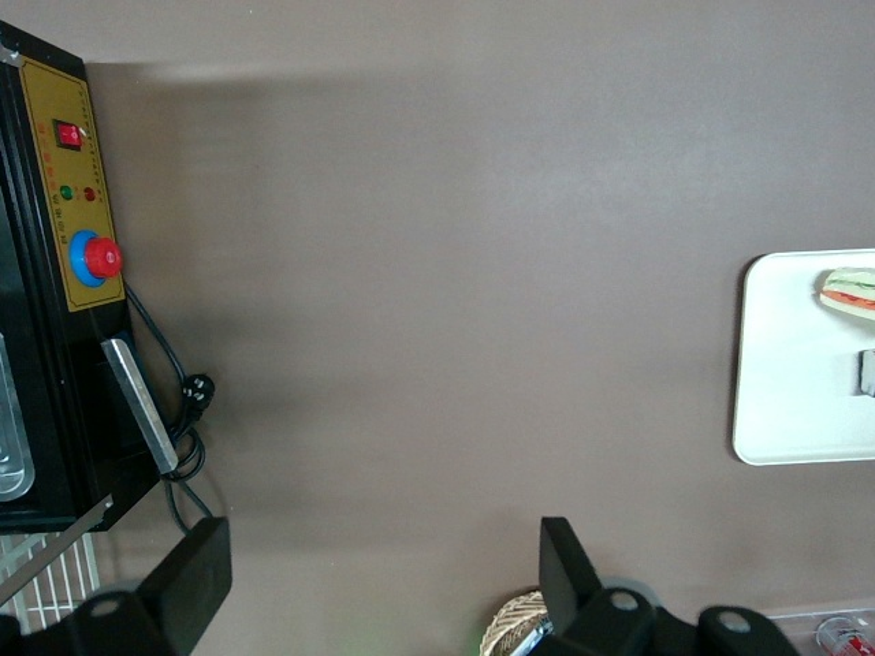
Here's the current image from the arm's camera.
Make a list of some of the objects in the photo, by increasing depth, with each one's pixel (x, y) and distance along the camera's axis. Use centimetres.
black power cord: [197, 391], 59.5 cm
white tray: [799, 399], 63.7 cm
white wire rack: [69, 580], 64.5 cm
wicker basket: [522, 619], 64.9 cm

